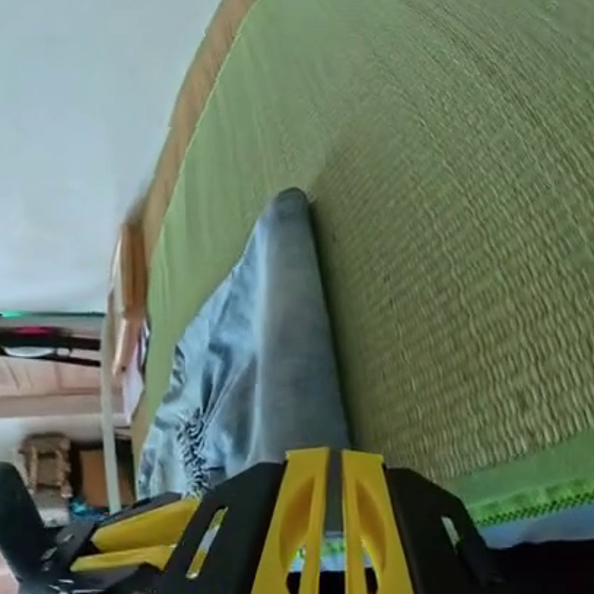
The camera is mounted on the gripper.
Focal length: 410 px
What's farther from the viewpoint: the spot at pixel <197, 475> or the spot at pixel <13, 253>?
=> The spot at pixel <13, 253>.
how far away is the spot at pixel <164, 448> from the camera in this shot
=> 84.9 cm.
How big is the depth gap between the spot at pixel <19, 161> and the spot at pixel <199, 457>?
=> 77.8 cm.
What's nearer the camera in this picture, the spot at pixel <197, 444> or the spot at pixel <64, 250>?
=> The spot at pixel <197, 444>.
